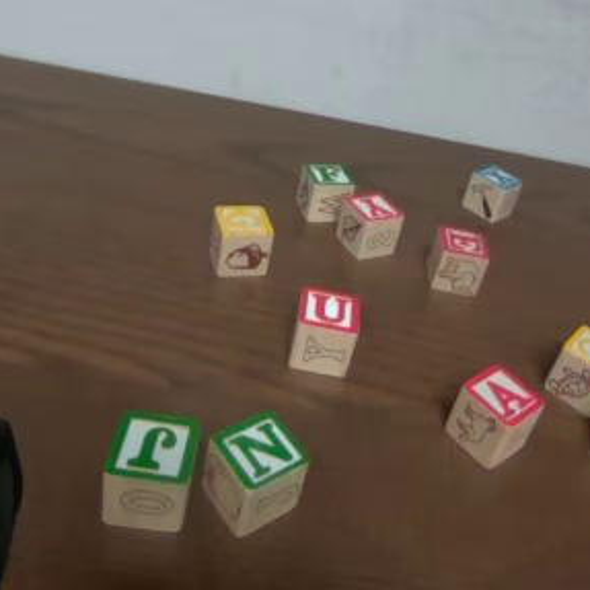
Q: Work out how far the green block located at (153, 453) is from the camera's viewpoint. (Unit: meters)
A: 0.247m
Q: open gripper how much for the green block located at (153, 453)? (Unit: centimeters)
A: 3.0cm
